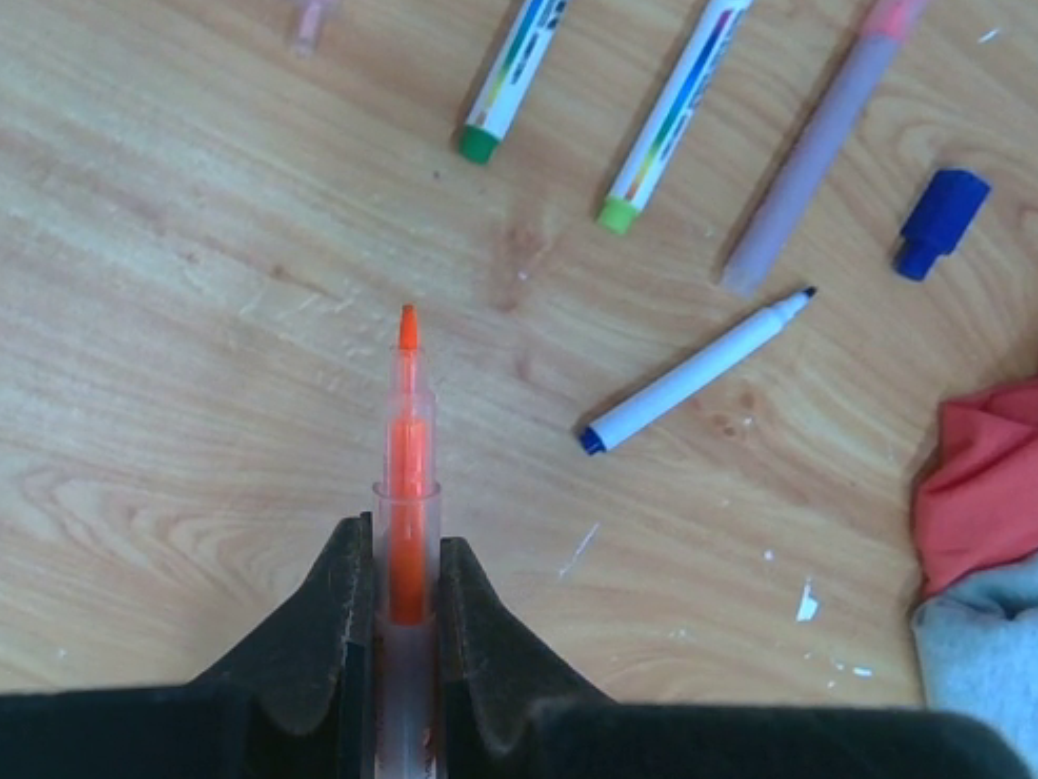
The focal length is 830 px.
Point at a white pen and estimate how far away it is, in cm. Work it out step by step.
Location: (763, 325)
Endpoints: (583, 447), (816, 292)
Span in the image = √((816 - 583)² + (447 - 292)²) = 280 px
Physical span ≈ 8.7 cm
Distance = focal length · physical span / span in the image = 830 · 8.7 / 280 = 25.8 cm
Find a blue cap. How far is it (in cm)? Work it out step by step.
Location: (935, 226)
Endpoints: (915, 210), (961, 239)
Span in the image = √((961 - 915)² + (239 - 210)²) = 54 px
Physical span ≈ 1.6 cm
Distance = focal length · physical span / span in the image = 830 · 1.6 / 54 = 24.6 cm
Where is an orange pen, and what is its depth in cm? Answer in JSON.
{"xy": [407, 493], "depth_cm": 11.2}
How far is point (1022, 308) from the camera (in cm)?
27.5
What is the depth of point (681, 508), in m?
0.272
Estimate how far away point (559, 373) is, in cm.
25.0
